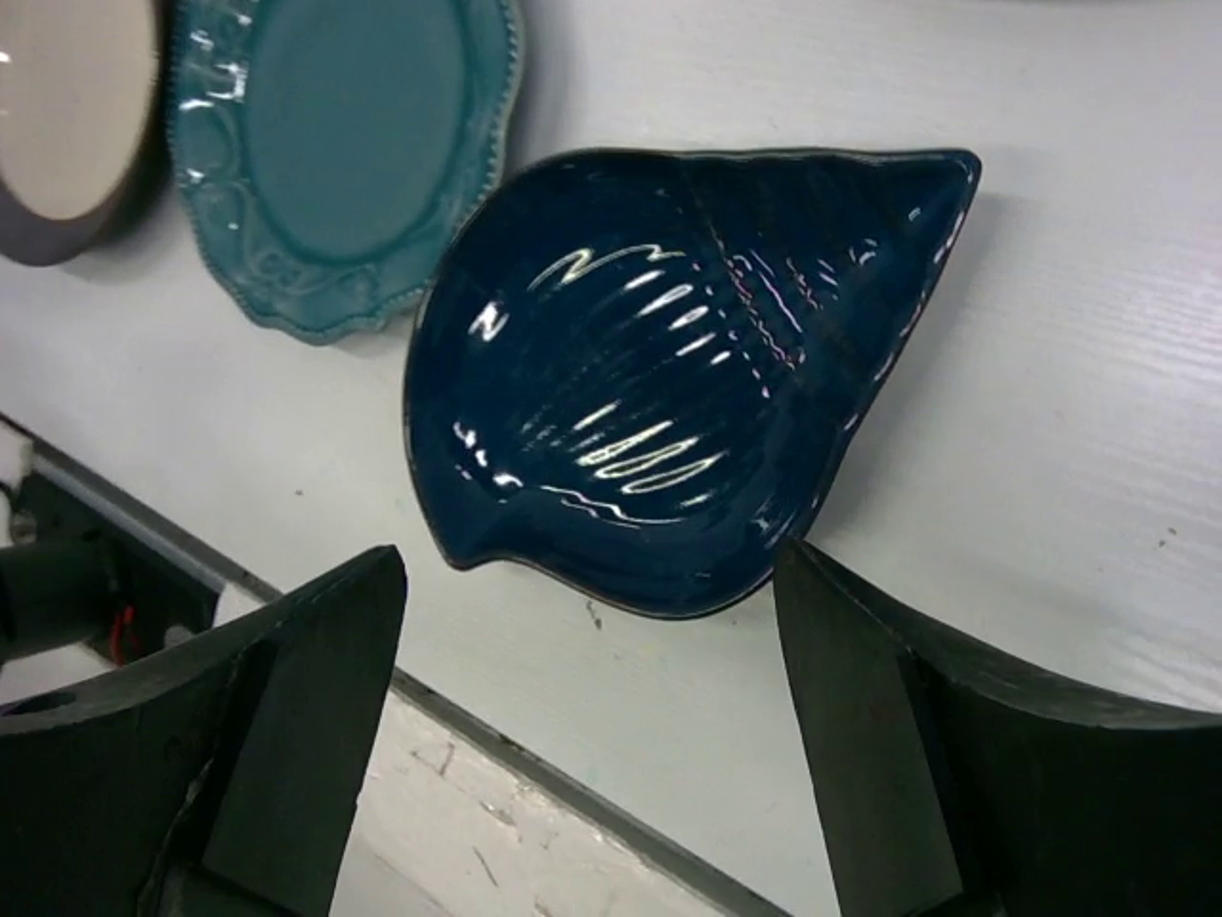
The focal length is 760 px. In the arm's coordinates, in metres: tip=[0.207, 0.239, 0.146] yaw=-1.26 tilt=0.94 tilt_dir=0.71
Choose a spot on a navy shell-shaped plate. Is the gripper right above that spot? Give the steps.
Navy shell-shaped plate: at (667, 373)
Where the gripper would land: (744, 514)
Error right in the picture ≈ -0.028 m
Error up in the picture ≈ 0.045 m
Picture right, in the arm's axes = (cos(yaw), sin(yaw)) = (cos(-1.26), sin(-1.26)) = (0.306, -0.952)
Picture up, in the arm's axes = (-sin(yaw), cos(yaw)) = (0.952, 0.306)
Move = error right * picture right + error up * picture up = -0.028 * (0.306, -0.952) + 0.045 * (0.952, 0.306) = (0.034, 0.040) m
New position = tip + move = (0.207, 0.239) + (0.034, 0.040) = (0.241, 0.279) m
Length of the move = sqrt(0.034^2 + 0.040^2) = 0.052 m
Lined up (within 0.02 m)? 0.052 >= 0.02, so no
